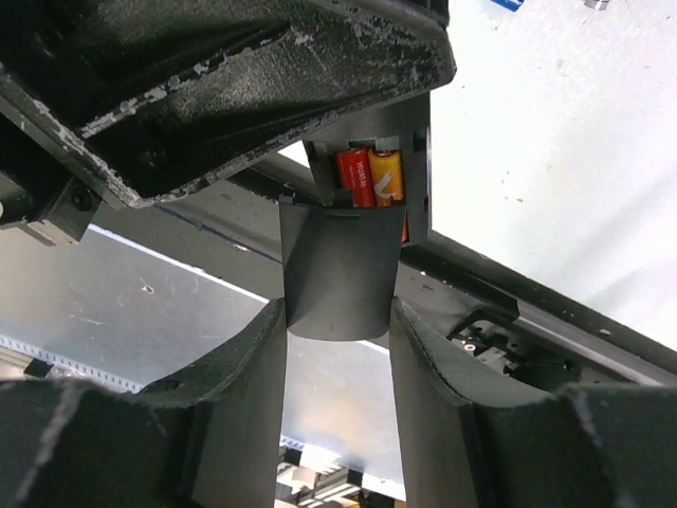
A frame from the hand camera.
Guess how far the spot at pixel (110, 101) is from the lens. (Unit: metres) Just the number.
0.081
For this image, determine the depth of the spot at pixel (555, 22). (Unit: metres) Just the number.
0.202
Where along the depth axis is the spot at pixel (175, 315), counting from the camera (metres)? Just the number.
0.468
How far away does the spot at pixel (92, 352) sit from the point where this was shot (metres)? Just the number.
0.590
